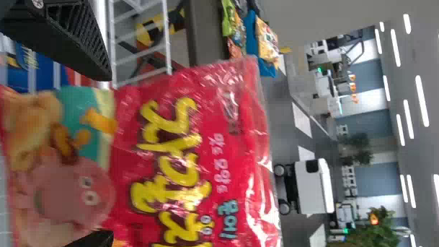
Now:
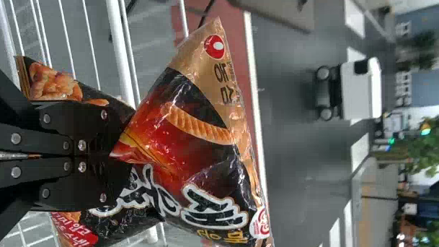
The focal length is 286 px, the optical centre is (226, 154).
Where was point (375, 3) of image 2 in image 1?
[317, 111]
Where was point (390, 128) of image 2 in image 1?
[343, 219]
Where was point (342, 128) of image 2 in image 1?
[299, 221]
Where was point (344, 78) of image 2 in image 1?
[298, 175]
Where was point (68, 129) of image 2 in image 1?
moved
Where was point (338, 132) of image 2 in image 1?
[297, 226]
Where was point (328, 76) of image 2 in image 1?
[284, 173]
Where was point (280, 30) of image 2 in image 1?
hidden
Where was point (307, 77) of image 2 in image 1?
hidden
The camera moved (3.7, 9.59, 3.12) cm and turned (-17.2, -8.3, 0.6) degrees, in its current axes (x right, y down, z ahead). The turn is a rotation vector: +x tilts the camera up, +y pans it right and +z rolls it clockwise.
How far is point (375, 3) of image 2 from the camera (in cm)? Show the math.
In image 1: (317, 111)
Lens distortion: small
Corrected for the turn = (317, 111) rotated by (17.2, 8.3, -0.6) degrees = (377, 8)
Shift in y = 8 - 3 = 5 px, too small to triangulate
Estimated depth ≈ 575.8 cm
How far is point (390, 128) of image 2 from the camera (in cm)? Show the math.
In image 1: (343, 219)
Lens distortion: small
Corrected for the turn = (343, 219) rotated by (17.2, 8.3, -0.6) degrees = (392, 132)
Shift in y = 132 - 128 = 4 px, too small to triangulate
Estimated depth ≈ 649.2 cm
